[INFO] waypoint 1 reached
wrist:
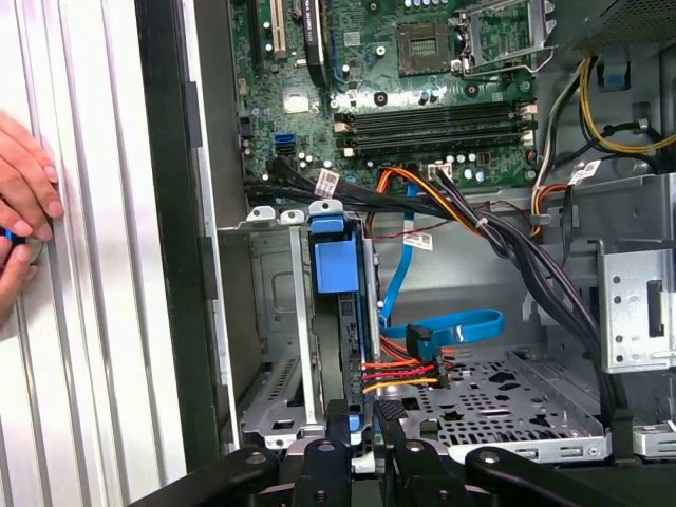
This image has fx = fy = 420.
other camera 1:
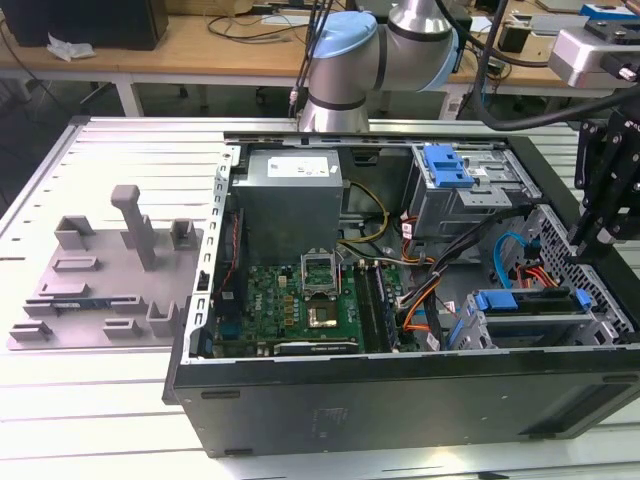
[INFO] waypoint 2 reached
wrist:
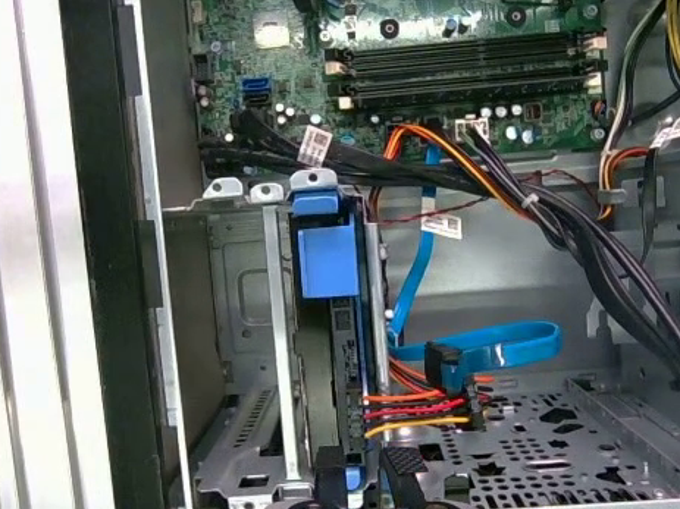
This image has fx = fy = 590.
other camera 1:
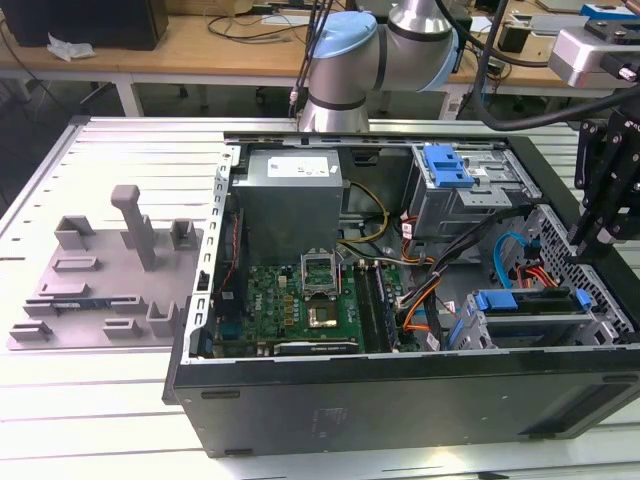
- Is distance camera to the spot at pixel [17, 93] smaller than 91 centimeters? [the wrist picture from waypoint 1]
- yes
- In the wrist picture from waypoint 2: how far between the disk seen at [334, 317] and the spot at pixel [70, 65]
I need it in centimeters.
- It's about 13.0 centimeters.
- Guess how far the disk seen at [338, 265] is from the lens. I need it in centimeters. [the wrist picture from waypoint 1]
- It's roughly 21.8 centimeters from the lens.
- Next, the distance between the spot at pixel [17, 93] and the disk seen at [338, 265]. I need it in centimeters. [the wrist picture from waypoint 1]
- ~37.2 centimeters
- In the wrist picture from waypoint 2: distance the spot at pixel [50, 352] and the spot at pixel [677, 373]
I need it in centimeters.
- Just about 36.6 centimeters.
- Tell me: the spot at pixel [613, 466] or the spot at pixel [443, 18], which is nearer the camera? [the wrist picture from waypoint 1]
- Closer: the spot at pixel [613, 466]
